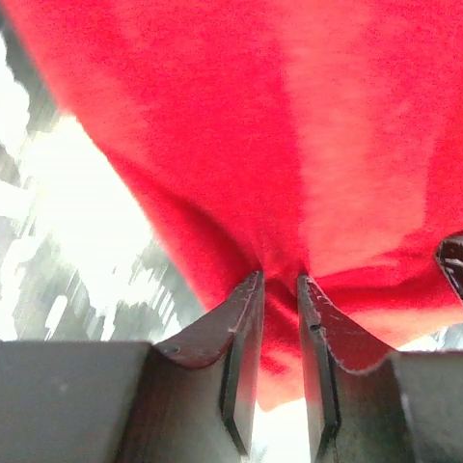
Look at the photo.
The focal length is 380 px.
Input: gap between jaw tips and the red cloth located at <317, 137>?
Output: About 5.8 cm.
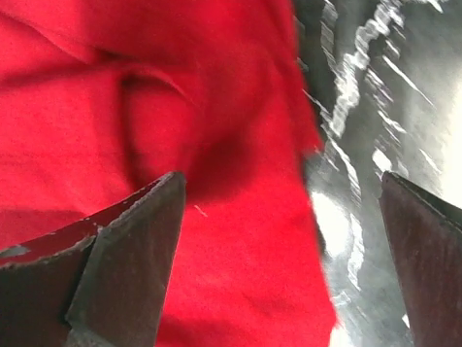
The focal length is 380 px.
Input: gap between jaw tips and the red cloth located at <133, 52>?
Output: About 9.2 cm.
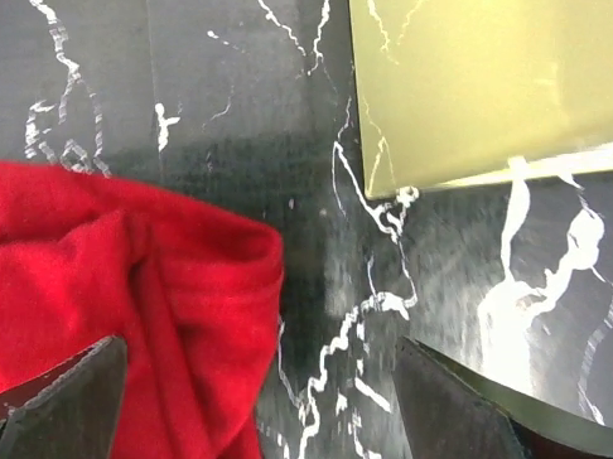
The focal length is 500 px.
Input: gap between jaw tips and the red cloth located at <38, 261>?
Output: About 8.0 cm.
